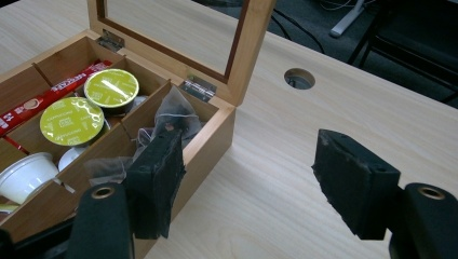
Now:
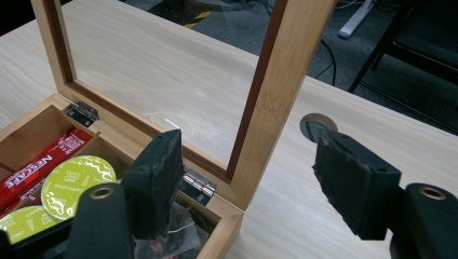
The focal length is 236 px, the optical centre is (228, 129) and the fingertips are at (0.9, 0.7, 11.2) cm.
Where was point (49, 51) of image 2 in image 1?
out of view
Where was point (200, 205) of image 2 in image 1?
[203, 102]
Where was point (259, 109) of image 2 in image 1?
[249, 12]
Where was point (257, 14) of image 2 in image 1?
out of view
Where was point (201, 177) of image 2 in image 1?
[205, 82]
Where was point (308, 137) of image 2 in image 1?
[291, 85]
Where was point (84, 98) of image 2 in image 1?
[114, 30]
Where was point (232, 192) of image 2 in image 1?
[228, 90]
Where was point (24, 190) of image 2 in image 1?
[65, 94]
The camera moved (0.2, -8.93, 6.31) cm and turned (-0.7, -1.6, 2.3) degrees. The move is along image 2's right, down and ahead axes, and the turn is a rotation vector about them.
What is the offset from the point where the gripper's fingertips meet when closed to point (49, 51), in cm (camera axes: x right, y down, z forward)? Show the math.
Same point in image 1: out of view, so can't triangulate
Depth: about 21.5 cm
Right of the camera: about -16.6 cm
Down from the camera: about -7.2 cm
Offset = (right, down, depth) - fingertips = (-16.6, -7.2, 21.5) - (0.9, 0.7, 11.2) = (-17.5, -7.9, 10.3) cm
Would the fingertips close on that exact spot? no
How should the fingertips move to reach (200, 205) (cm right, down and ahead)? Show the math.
Same point in image 1: (203, 102)
Lens distortion: small
With the camera's turn undone = (203, 102) rotated by (0.7, 1.6, -2.3) degrees = (208, 100)
Shift in y = 100 - 205 = -105 px
Pixels from centre = 100 - 129 = -29 px
Depth = (focal length * move down - pixels from centre * move ahead) / shift = (236 * (-8.93) - (-29) * 6.31) / (-105) = (-2107.48 - (-182.99)) / (-105) = -1924.49 / (-105) = 18.3 cm
Right of the camera = (x - centre x) * depth / focal length = (200 - 228) * 18.3 / 236 = -2.2 cm
Down from the camera = (y - centre y) * depth / focal length = (205 - 129) * 18.3 / 236 = 5.9 cm
Offset = (right, down, depth) - fingertips = (-2.2, 5.9, 18.3) - (0.9, 0.7, 11.2) = (-3.1, 5.2, 7.1) cm
Would the fingertips close on that exact spot? no
